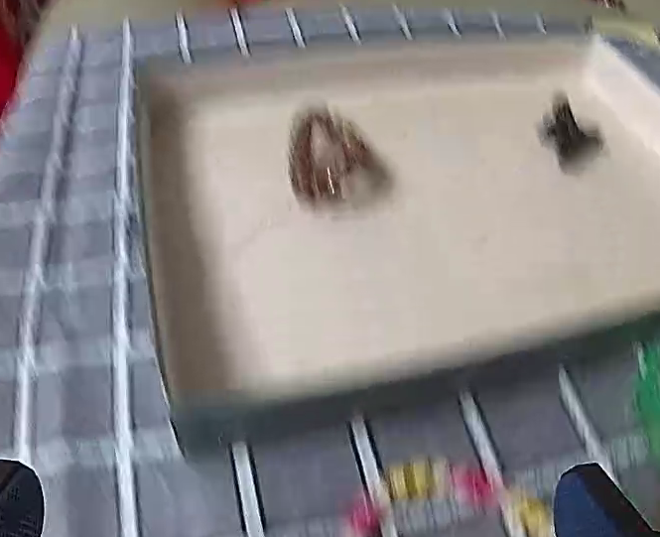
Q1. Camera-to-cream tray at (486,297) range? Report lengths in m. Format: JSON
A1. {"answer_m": 0.238}

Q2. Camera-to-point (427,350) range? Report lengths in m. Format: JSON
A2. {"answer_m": 0.220}

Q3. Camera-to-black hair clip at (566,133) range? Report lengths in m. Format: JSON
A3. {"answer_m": 0.304}

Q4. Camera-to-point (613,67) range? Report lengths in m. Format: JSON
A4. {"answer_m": 0.349}

